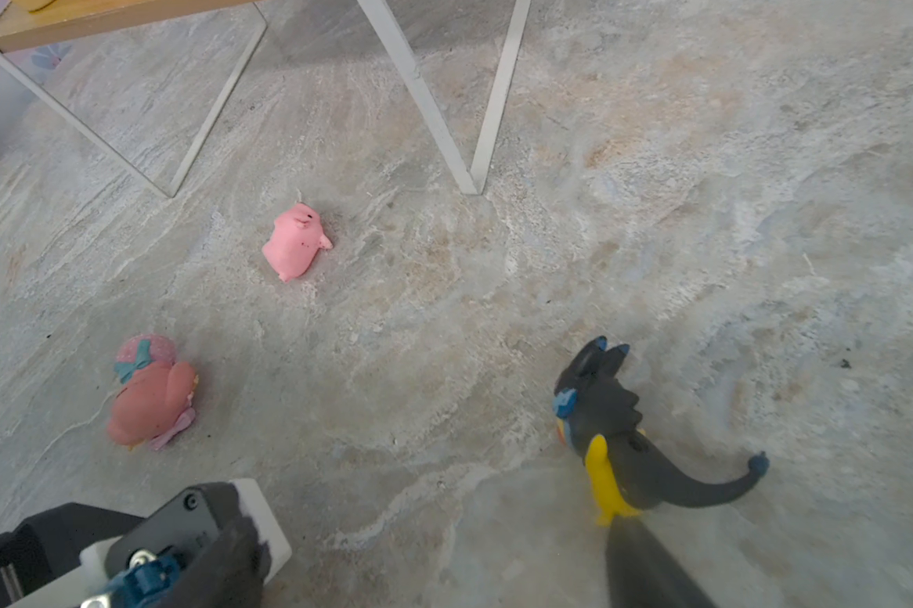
1. Which border of the frame, left or right, lies furthest from the black-and-yellow creature?
left
2. Relative to the black-and-yellow creature, is a rightward gripper move in the camera view a move toward or away from it?
toward
